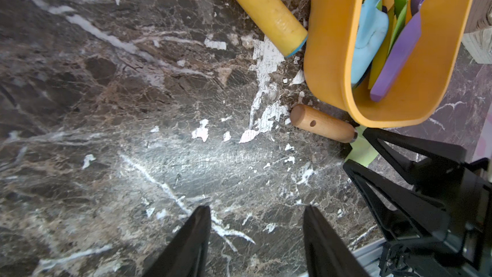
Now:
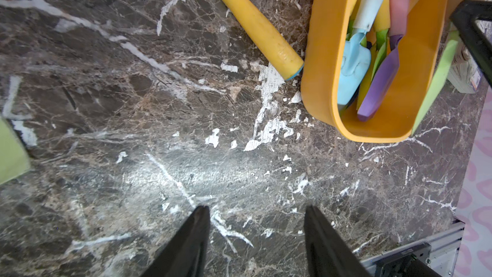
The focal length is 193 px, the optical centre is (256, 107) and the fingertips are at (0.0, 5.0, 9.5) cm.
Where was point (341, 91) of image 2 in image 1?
[354, 68]
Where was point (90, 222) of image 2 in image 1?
[58, 238]
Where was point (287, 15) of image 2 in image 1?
out of view
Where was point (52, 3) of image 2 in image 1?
out of view
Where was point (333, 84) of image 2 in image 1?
[346, 59]
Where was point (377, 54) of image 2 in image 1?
[397, 20]
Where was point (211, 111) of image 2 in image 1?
[196, 99]
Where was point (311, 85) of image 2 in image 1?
[316, 62]
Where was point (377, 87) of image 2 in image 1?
[395, 60]
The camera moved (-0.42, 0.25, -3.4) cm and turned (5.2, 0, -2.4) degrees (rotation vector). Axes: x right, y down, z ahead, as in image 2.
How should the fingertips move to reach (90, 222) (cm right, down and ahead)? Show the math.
Same point in image 1: (58, 238)
Lens distortion: small
With the camera's turn undone = (58, 238) rotated by (-5.2, 0, 2.4) degrees = (38, 256)
Disparity in x = 38 - 90 = -52 px
Pixels from centre = 38 - 256 = -218 px
Depth = (focal length * move right - pixels from centre * move ahead) / disparity = (193 * (-0.42) - (-218) * (-3.4)) / (-52) = (-81.06 - 741.2) / (-52) = -822.26 / (-52) = 15.8 cm
Right of the camera ≈ -13.7 cm
Down from the camera ≈ 8.9 cm
From the fingertips = (right, down, depth) - fingertips = (-13.7, 8.9, 15.8) - (0.0, 5.0, 9.5) = (-13.7, 3.9, 6.3) cm
Is that point where the fingertips would close? no
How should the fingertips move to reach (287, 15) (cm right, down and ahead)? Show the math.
Same point in image 1: out of view, so can't triangulate
Depth ≈ 21.6 cm
Right of the camera ≈ 3.5 cm
Down from the camera ≈ -9.6 cm
From the fingertips = (right, down, depth) - fingertips = (3.5, -9.6, 21.6) - (0.0, 5.0, 9.5) = (3.5, -14.6, 12.1) cm
Is that point where the fingertips would close? no
